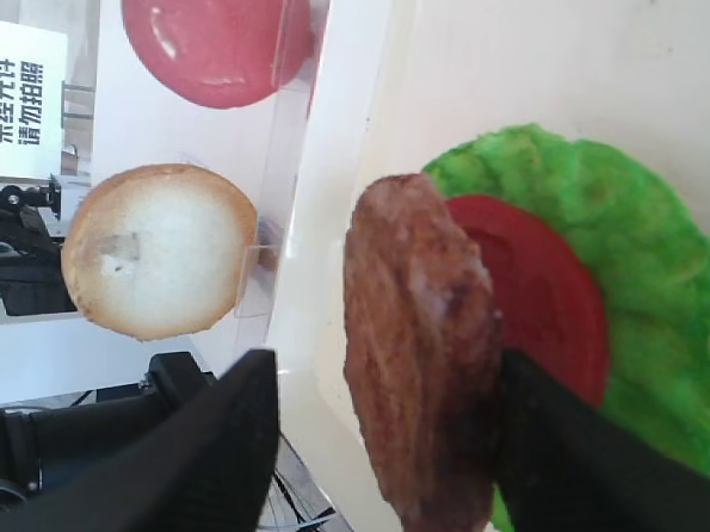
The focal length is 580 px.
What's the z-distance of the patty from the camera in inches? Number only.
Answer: 4
